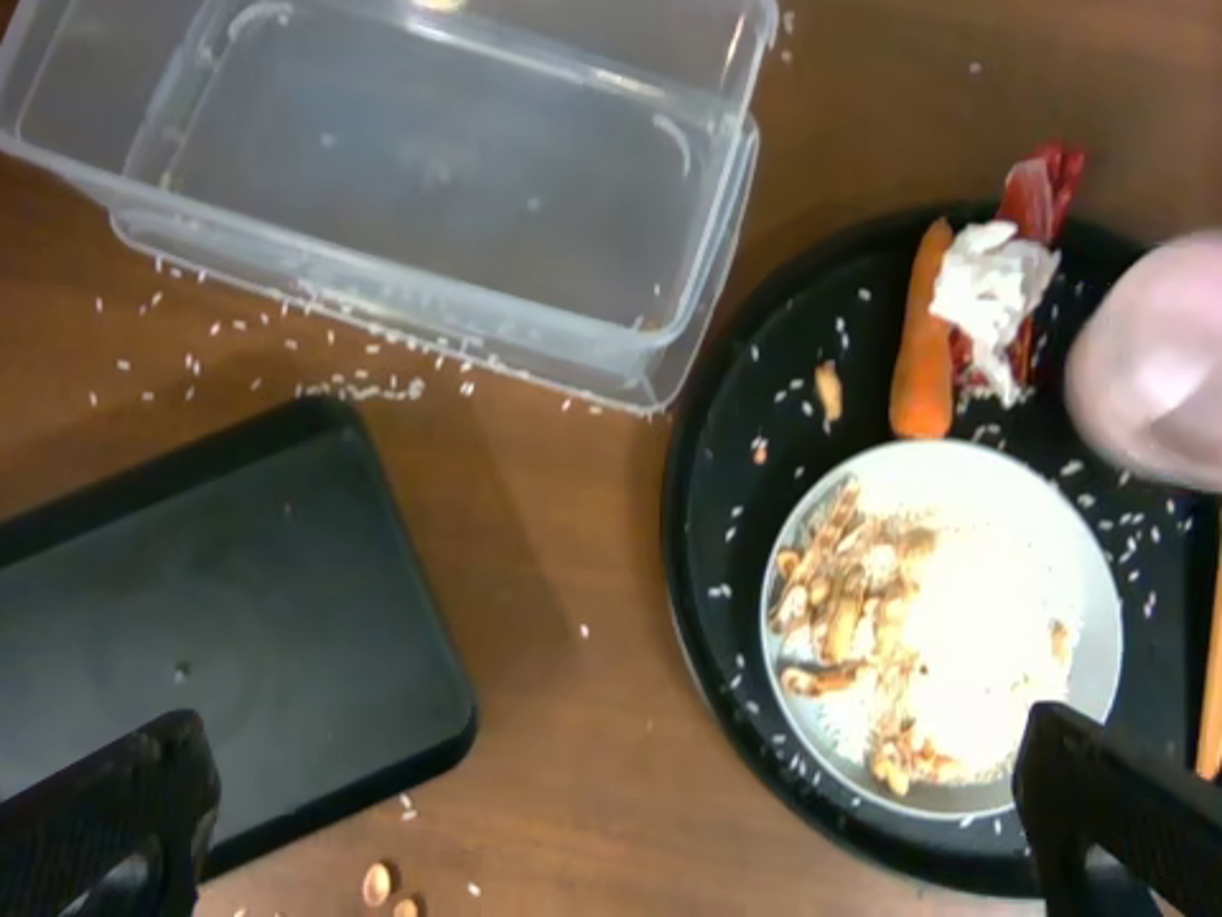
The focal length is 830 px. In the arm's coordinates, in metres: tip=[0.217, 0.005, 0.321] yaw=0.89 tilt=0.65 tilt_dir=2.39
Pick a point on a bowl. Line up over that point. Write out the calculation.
Bowl: at (945, 475)
Spot straight below the gripper: (581, 652)
Offset right in the picture ≈ 0.187 m
Offset up in the picture ≈ 0.093 m
Picture right, in the arm's axes = (cos(yaw), sin(yaw)) = (cos(0.89), sin(0.89)) = (0.629, 0.777)
Picture up, in the arm's axes = (-sin(yaw), cos(yaw)) = (-0.777, 0.629)
Move = offset right * picture right + offset up * picture up = 0.187 * (0.629, 0.777) + 0.093 * (-0.777, 0.629) = (0.045, 0.204) m
Goal = tip + move = (0.217, 0.005) + (0.045, 0.204) = (0.262, 0.209) m
Length of the move = sqrt(0.045^2 + 0.204^2) = 0.209 m
Lined up before moving (within 0.02 m)? 0.209 >= 0.02, so no
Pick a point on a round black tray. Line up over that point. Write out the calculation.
Round black tray: at (821, 317)
Spot straight below the gripper: (581, 652)
Offset right in the picture ≈ 0.127 m
Offset up in the picture ≈ 0.181 m
Picture right, in the arm's axes = (cos(yaw), sin(yaw)) = (cos(0.89), sin(0.89)) = (0.629, 0.777)
Picture up, in the arm's axes = (-sin(yaw), cos(yaw)) = (-0.777, 0.629)
Move = offset right * picture right + offset up * picture up = 0.127 * (0.629, 0.777) + 0.181 * (-0.777, 0.629) = (-0.061, 0.213) m
Goal = tip + move = (0.217, 0.005) + (-0.061, 0.213) = (0.156, 0.218) m
Length of the move = sqrt((-0.061)^2 + 0.213^2) = 0.222 m
Lined up before moving (within 0.02 m)? 0.222 >= 0.02, so no
